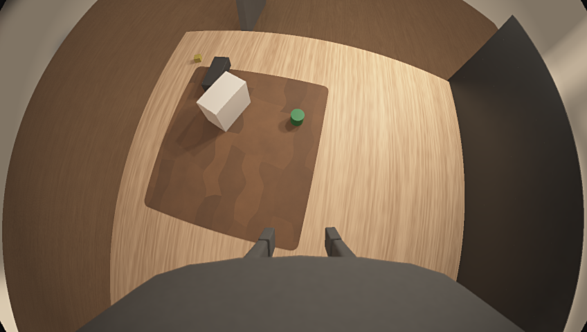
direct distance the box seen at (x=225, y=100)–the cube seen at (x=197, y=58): 24.9 cm.
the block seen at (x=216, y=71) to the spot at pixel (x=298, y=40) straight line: 27.0 cm.
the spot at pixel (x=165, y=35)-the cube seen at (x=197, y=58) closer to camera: The cube seen at (x=197, y=58).
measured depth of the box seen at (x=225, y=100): 38.6 cm.
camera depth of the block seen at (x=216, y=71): 46.0 cm.
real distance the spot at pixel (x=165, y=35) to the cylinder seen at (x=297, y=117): 199.4 cm.
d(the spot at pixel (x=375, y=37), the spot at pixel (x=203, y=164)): 190.2 cm.
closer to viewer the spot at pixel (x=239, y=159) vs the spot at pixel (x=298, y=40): The spot at pixel (x=239, y=159).
